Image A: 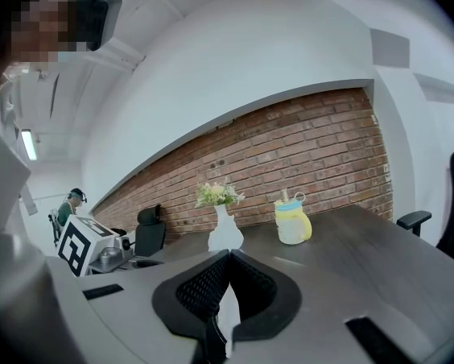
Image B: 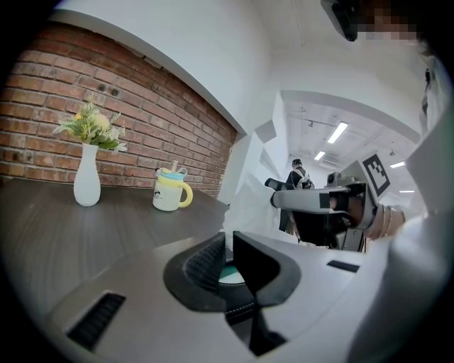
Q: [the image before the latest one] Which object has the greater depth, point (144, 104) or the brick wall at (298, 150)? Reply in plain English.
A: The farther one is point (144, 104).
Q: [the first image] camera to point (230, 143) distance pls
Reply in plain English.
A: Close to 76.9 cm.
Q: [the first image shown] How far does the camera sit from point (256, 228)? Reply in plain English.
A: It's roughly 67.2 cm from the lens.
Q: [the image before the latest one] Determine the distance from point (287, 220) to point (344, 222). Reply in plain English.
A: Around 29.1 cm.
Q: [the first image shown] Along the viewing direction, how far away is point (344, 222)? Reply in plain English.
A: 38.1 cm.
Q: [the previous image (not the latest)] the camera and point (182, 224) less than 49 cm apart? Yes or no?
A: No
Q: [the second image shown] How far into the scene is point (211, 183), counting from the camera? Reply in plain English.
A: The depth is 104.5 cm.
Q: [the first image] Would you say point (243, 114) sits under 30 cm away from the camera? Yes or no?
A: No
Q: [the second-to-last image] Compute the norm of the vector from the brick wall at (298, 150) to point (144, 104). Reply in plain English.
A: Somewhere around 131.4 cm.
